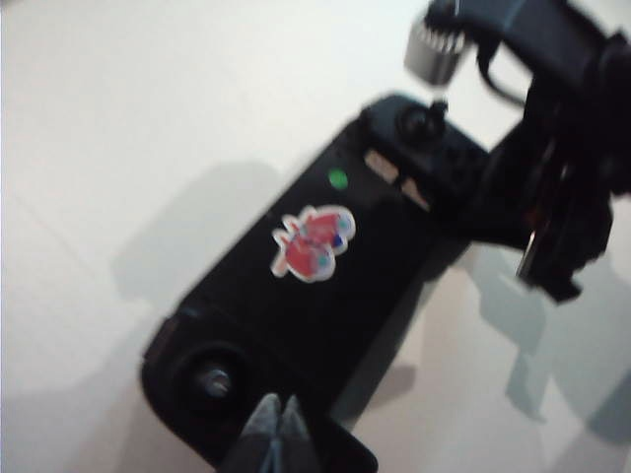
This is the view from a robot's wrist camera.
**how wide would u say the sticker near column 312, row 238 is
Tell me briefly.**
The sticker near column 312, row 238: about 1.4 in.

